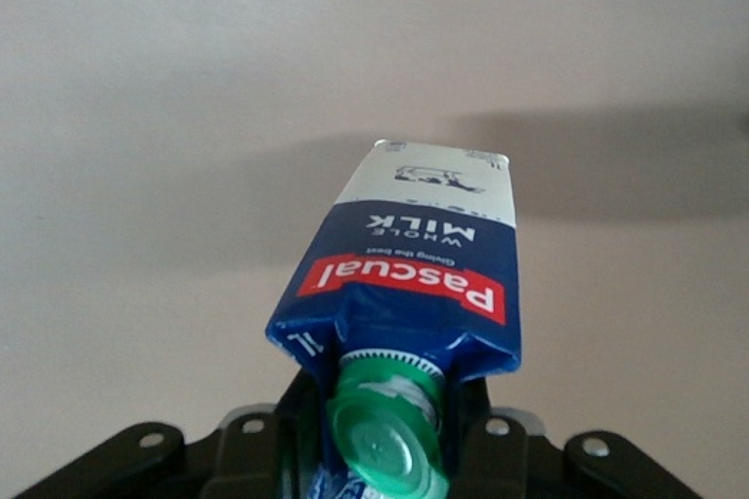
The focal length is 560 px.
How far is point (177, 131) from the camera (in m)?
0.418
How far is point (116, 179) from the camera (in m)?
0.439
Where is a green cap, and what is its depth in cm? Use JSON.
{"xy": [383, 409], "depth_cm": 12.3}
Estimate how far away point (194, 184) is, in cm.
43.3
